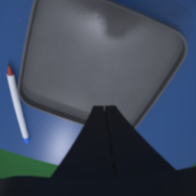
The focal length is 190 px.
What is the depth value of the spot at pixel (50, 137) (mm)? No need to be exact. 286
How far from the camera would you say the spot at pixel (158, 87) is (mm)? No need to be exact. 206
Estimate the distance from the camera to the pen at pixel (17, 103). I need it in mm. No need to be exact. 235
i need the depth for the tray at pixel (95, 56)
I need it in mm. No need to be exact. 188
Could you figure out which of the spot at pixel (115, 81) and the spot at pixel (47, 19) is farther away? spot at pixel (115, 81)
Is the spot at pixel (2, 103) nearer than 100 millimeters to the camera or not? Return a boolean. False
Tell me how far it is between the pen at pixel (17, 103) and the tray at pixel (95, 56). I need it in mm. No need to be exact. 123
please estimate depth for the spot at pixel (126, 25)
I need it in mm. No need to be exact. 164
